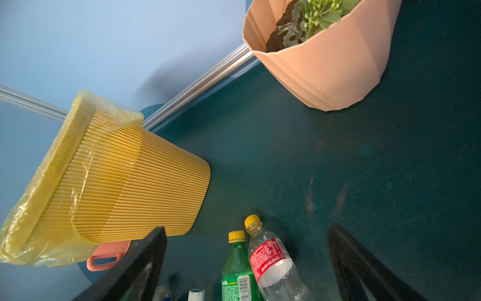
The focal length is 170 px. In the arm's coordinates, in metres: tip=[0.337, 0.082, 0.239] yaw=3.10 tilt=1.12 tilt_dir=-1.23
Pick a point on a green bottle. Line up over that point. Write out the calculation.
Green bottle: at (239, 284)
Where the gripper would land: (333, 239)
Error right in the image ≈ -0.136 m
Error up in the image ≈ -0.055 m
Image right, in the arm's axes = (cos(yaw), sin(yaw)) = (cos(3.10), sin(3.10)) = (-0.999, 0.042)
Image up, in the arm's axes = (-sin(yaw), cos(yaw)) = (-0.042, -0.999)
Move = error right × image right + error up × image up = -0.136 × (-0.999, 0.042) + (-0.055) × (-0.042, -0.999) = (0.138, 0.049) m
Target = tip + move = (0.337, 0.082) + (0.138, 0.049) = (0.475, 0.131) m
Length of the move = √(0.138² + 0.049²) = 0.146 m
Lined up before the move (within 0.02 m)? 0.146 ≥ 0.02, so no
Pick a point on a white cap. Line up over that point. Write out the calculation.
White cap: at (198, 292)
Where the gripper would land: (333, 239)
Error right in the image ≈ -0.246 m
Error up in the image ≈ -0.077 m
Image right, in the arm's axes = (cos(yaw), sin(yaw)) = (cos(3.10), sin(3.10)) = (-0.999, 0.042)
Image up, in the arm's axes = (-sin(yaw), cos(yaw)) = (-0.042, -0.999)
Move = error right × image right + error up × image up = -0.246 × (-0.999, 0.042) + (-0.077) × (-0.042, -0.999) = (0.249, 0.067) m
Target = tip + move = (0.337, 0.082) + (0.249, 0.067) = (0.586, 0.149) m
Length of the move = √(0.249² + 0.067²) = 0.258 m
Lined up before the move (within 0.02 m)? 0.258 ≥ 0.02, so no
